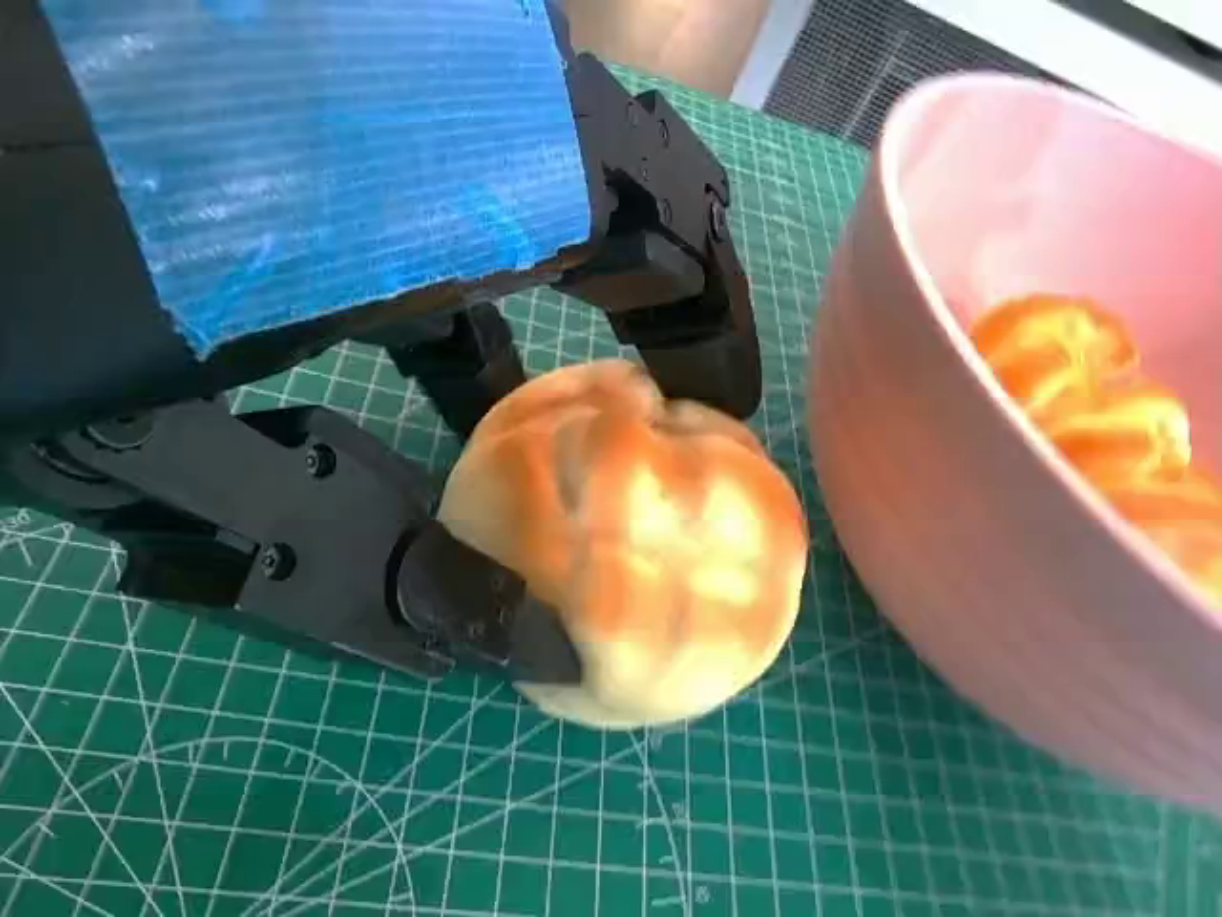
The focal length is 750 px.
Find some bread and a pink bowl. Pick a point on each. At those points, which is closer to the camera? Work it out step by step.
Bread: at (638, 507), depth ≈ 13.0 cm
Pink bowl: at (1012, 186), depth ≈ 21.6 cm
Comparison: 13.0 < 21.6
Closer: bread
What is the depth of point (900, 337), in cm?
13.3
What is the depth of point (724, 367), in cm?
13.6
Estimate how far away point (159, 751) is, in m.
0.13
